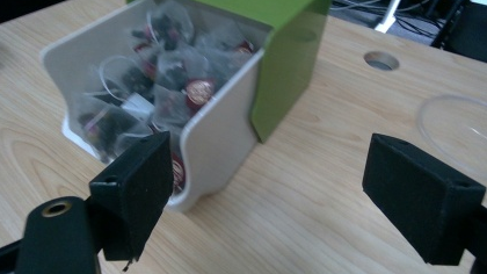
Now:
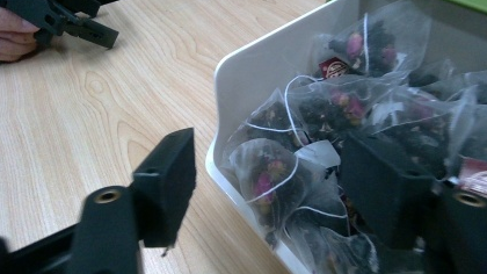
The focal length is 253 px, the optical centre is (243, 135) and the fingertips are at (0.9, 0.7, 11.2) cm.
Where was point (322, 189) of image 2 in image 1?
[137, 123]
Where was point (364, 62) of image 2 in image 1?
[155, 41]
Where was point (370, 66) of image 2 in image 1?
[160, 43]
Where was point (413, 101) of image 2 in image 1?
[170, 58]
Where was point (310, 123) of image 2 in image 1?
[128, 86]
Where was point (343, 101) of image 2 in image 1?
[142, 67]
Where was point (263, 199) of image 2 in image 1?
[90, 133]
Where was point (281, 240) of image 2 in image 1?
[111, 159]
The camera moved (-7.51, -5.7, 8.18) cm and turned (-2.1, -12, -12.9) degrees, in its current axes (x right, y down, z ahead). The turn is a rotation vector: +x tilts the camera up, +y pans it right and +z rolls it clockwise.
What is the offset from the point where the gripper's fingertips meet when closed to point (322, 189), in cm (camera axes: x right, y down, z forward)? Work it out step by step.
Match in image 1: (137, 123)
Lens distortion: small
Corrected for the turn = (137, 123) rotated by (2.1, 12, 12.9) degrees = (200, 98)
Shift in x = 200 − 322 = -122 px
Pixels from centre = 200 − 243 = -43 px
Depth = (focal length × move right − pixels from centre × move ahead) ÷ shift = (253 × (-7.51) − (-43) × 8.18) ÷ (-122) = (-1900.03 − (-351.74)) ÷ (-122) = -1548.29 ÷ (-122) = 12.7 cm
Right of the camera = (x − centre x) × depth ÷ focal length = (322 − 243) × 12.7 ÷ 253 = 4.0 cm
Down from the camera = (y − centre y) × depth ÷ focal length = (189 − 135) × 12.7 ÷ 253 = 2.7 cm
From the fingertips = (right, down, depth) − fingertips = (4.0, 2.7, 12.7) − (0.9, 0.7, 11.2) = (3.1, 2.0, 1.5) cm
Between the fingers? no
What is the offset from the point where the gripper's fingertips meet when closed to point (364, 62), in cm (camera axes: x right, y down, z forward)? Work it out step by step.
Match in image 1: (155, 41)
Lens distortion: small
Corrected for the turn = (155, 41) rotated by (2.1, 12, 12.9) degrees = (233, 23)
Shift in x = 233 − 364 = -131 px
Pixels from centre = 233 − 243 = -10 px
Depth = (focal length × move right − pixels from centre × move ahead) ÷ shift = (253 × (-7.51) − (-10) × 8.18) ÷ (-131) = (-1900.03 − (-81.8)) ÷ (-131) = -1818.23 ÷ (-131) = 13.9 cm
Right of the camera = (x − centre x) × depth ÷ focal length = (364 − 243) × 13.9 ÷ 253 = 6.6 cm
Down from the camera = (y − centre y) × depth ÷ focal length = (62 − 135) × 13.9 ÷ 253 = -4.0 cm
From the fingertips = (right, down, depth) − fingertips = (6.6, -4.0, 13.9) − (0.9, 0.7, 11.2) = (5.7, -4.7, 2.7) cm
Between the fingers? no
